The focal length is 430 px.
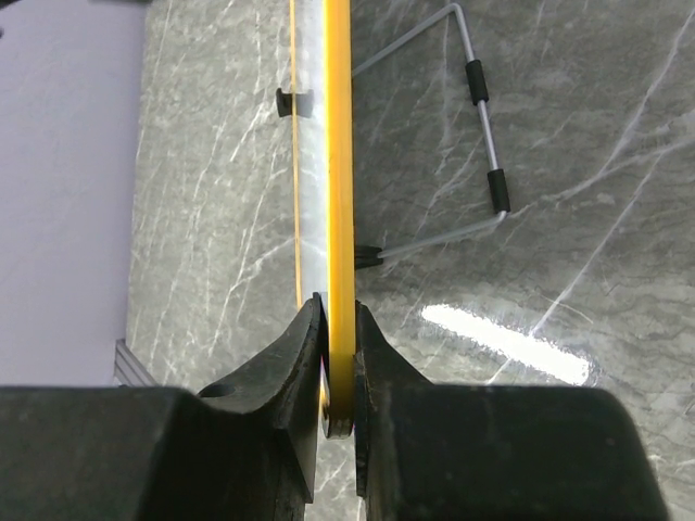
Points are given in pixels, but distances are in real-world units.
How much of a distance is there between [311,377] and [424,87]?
26.1 cm

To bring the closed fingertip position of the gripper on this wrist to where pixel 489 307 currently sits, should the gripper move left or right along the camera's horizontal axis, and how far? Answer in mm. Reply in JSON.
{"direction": "right", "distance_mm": 91}

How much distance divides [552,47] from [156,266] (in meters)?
0.604

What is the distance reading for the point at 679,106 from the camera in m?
0.203

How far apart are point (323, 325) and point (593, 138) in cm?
19.2

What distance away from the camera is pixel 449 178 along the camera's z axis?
11.50 inches

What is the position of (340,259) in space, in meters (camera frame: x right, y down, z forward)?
(-0.004, 0.000, 0.109)

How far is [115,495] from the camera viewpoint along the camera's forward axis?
2.9 cm

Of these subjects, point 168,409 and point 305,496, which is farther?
point 305,496

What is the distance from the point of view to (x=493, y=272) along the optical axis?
0.272 metres

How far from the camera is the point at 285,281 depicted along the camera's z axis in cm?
42.7

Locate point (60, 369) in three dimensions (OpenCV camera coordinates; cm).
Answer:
(-52.2, 19.6, 74.4)

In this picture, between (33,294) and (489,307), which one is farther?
(33,294)

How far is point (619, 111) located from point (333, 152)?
187 millimetres

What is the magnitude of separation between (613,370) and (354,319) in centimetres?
18.6

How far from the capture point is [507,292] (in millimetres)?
266

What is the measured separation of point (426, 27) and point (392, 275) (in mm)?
181

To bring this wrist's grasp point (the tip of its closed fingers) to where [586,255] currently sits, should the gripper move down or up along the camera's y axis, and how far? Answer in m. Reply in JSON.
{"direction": "up", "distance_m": 0.020}

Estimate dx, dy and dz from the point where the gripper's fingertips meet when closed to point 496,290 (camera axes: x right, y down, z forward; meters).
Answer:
(0.095, 0.002, 0.122)

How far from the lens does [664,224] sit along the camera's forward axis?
8.20 inches

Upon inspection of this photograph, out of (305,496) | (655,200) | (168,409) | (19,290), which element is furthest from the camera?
(19,290)

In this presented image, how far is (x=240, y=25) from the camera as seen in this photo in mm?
470

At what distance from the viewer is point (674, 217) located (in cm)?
20.6

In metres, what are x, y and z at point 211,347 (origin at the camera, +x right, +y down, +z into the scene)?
(-0.185, 0.114, 0.542)

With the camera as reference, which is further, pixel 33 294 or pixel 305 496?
pixel 33 294

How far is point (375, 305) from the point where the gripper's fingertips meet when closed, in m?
0.196

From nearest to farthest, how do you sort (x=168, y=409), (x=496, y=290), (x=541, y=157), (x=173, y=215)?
(x=168, y=409) < (x=541, y=157) < (x=496, y=290) < (x=173, y=215)
